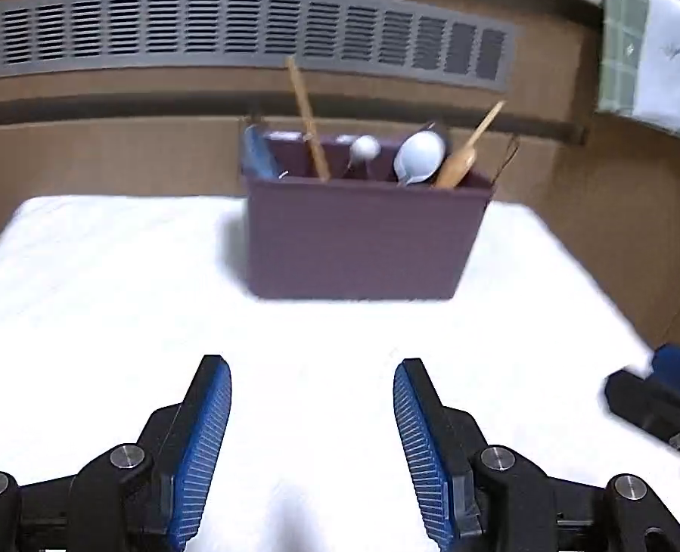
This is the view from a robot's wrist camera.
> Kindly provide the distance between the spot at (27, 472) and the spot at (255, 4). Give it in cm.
Roughly 40.7 centimetres
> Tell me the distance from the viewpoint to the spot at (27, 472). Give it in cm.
Roughly 19.9 centimetres
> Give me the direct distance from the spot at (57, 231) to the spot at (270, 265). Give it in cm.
Roughly 22.2 centimetres
